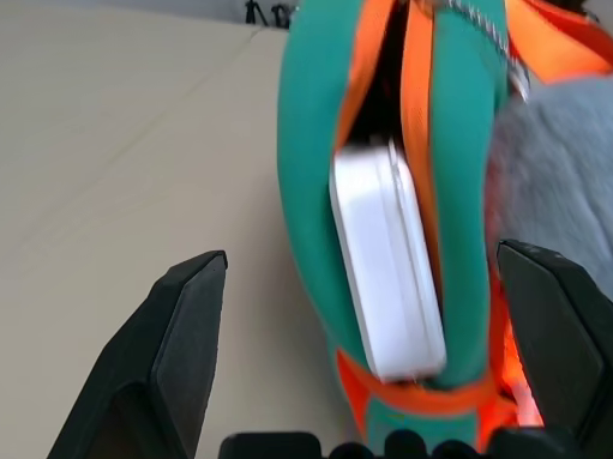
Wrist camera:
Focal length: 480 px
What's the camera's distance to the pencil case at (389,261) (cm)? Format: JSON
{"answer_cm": 15.9}

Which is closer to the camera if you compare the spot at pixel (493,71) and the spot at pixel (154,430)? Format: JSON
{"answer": "spot at pixel (154,430)"}

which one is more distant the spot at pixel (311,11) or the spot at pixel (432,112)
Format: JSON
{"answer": "spot at pixel (311,11)"}

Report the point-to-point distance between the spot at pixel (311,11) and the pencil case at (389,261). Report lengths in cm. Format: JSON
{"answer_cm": 9.5}

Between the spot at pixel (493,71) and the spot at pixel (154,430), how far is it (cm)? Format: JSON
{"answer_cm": 14.4}

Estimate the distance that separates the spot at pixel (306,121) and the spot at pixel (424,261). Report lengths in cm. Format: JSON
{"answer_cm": 6.2}

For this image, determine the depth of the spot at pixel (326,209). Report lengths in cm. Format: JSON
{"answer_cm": 16.9}

